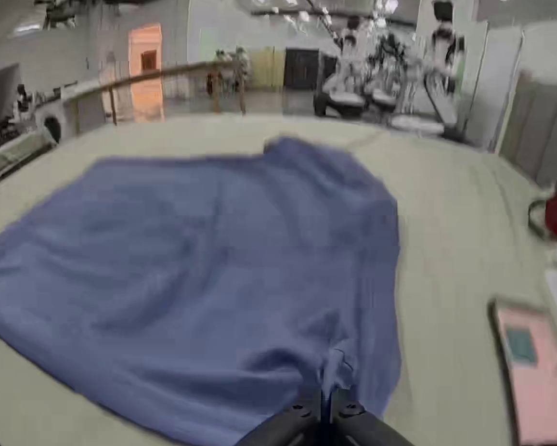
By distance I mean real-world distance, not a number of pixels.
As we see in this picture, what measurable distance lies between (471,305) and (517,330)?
51 mm

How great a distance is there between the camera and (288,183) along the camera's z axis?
1.288 ft

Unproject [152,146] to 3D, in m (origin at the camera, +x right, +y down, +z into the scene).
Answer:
(-0.354, -0.221, 0.713)

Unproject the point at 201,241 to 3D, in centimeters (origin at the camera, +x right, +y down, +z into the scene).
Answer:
(-8.2, 1.8, 28.6)

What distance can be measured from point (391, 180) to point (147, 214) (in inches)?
15.24

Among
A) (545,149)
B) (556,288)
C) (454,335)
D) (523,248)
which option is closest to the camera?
(454,335)

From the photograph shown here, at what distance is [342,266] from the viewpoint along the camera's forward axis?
24.2 cm

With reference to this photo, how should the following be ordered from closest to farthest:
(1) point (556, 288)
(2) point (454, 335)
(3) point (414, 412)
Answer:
(3) point (414, 412), (2) point (454, 335), (1) point (556, 288)

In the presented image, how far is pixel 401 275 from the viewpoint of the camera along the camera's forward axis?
236mm

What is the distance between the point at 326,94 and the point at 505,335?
12.717 ft

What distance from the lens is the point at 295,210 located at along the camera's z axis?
33.2 centimetres

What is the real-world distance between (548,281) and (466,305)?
15.8 centimetres

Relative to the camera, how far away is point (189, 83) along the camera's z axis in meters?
6.460

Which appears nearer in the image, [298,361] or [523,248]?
[298,361]

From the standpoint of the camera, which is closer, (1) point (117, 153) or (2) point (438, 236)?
(2) point (438, 236)

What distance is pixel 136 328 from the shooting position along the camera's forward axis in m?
0.192

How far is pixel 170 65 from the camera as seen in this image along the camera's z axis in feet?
20.594

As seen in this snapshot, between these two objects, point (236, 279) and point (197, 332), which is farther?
point (236, 279)

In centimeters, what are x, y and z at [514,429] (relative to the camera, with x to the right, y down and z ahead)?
(15.1, 12.9, 9.3)

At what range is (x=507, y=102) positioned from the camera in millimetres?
2152

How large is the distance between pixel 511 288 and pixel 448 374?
0.154 meters

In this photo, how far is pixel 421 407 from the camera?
0.409ft

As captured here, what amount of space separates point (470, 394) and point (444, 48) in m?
2.504
